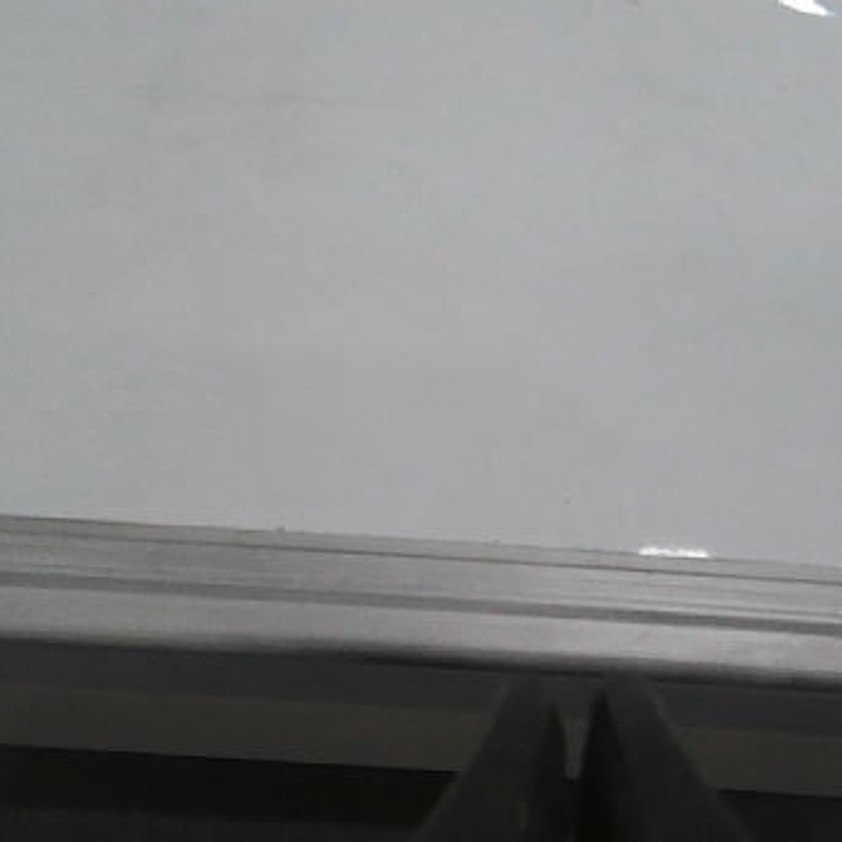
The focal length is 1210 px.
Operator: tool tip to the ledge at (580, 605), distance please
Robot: The ledge at (580, 605) is 77 millimetres away.
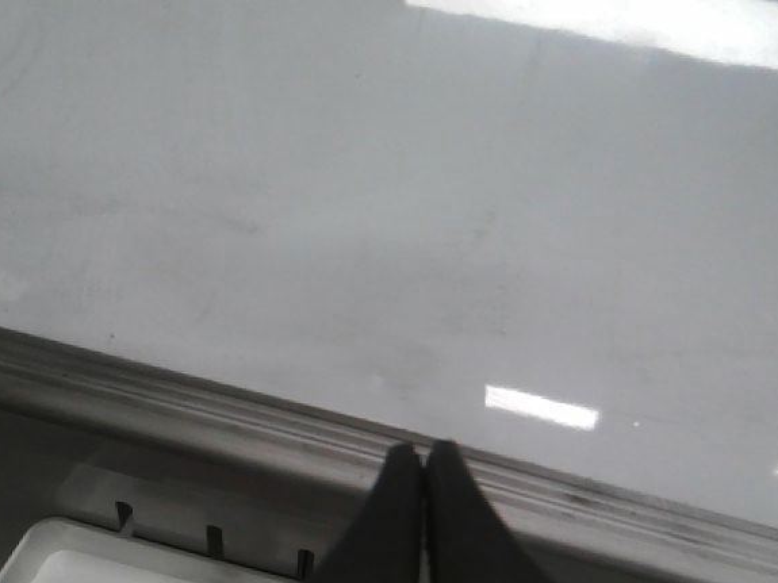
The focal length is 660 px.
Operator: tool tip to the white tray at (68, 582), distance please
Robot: The white tray at (68, 582) is 248 millimetres away.
